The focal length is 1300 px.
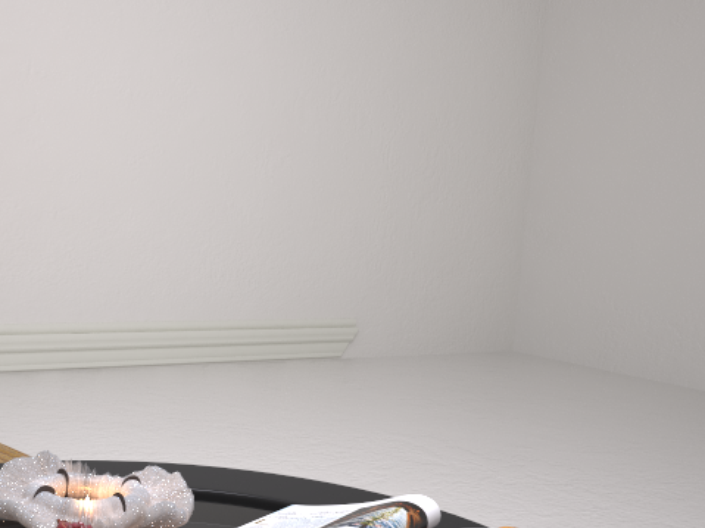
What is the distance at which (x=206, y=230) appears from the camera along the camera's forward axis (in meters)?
5.54

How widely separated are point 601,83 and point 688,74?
502 millimetres

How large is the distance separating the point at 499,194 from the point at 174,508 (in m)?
5.52

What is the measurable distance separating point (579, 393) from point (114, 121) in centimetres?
236

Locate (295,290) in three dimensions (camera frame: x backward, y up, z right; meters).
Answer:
(-5.94, -0.12, -0.26)

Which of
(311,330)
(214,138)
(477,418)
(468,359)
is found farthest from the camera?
(468,359)

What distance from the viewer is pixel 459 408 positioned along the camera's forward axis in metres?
5.16

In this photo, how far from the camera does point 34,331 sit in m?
4.99

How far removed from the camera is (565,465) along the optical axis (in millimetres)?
4282

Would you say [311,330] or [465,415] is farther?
[311,330]

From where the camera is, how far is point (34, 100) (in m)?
4.89

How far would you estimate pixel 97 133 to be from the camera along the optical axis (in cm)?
510

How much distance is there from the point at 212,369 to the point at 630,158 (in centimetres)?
247

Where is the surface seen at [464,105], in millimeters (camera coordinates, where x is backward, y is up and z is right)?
(-6603, 807, 566)

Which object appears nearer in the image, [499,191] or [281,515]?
[281,515]

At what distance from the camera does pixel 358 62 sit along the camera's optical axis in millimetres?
6048

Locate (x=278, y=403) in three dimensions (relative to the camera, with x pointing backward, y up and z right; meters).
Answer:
(-4.88, -0.52, -0.28)

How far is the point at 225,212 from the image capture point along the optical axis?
5606mm

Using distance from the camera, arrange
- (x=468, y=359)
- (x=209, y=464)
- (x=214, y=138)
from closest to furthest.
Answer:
(x=209, y=464) < (x=214, y=138) < (x=468, y=359)

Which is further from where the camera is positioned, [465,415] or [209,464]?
[465,415]

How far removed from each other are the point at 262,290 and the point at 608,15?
7.83ft

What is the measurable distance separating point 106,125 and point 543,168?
2722mm

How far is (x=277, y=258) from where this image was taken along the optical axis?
5842mm
